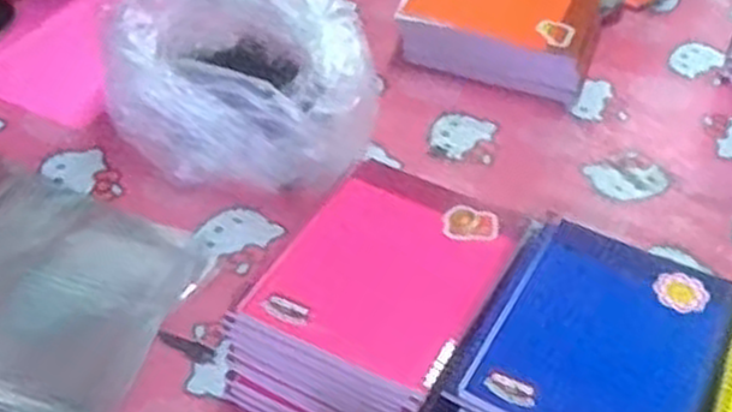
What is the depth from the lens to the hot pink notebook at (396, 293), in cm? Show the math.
Edge pixels: (297, 232), (479, 313)
Physical span across the view ≈ 15.0 cm
Apparent span = √((479 - 297)² + (313 - 232)²) = 199 px
Focal length ≈ 950 px
Depth = focal length · physical span / apparent span = 950 · 15.0 / 199 = 71.6 cm
